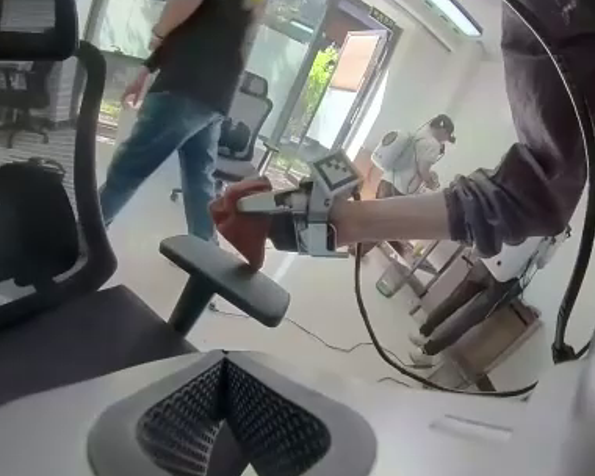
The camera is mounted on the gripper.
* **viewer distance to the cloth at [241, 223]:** 36.0 centimeters.
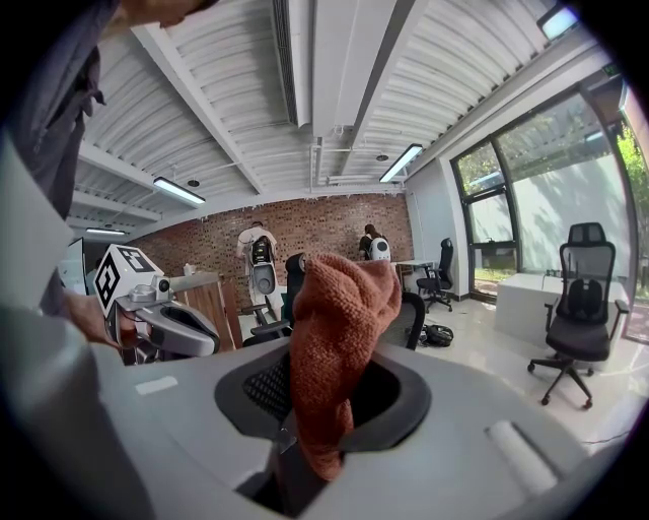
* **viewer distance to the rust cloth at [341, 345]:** 6.5 centimeters.
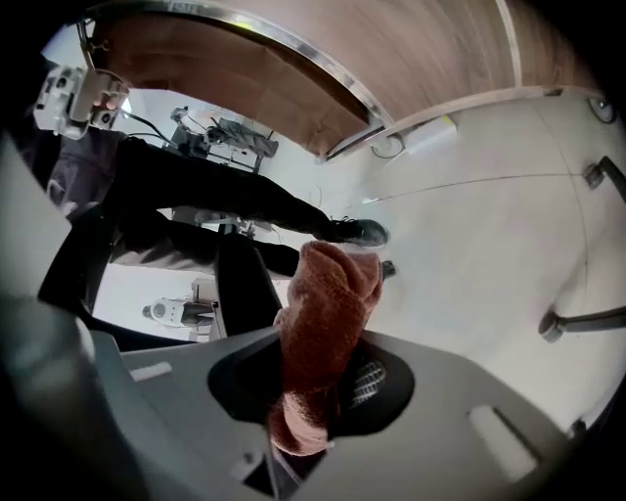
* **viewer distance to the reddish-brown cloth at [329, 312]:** 7.1 centimeters.
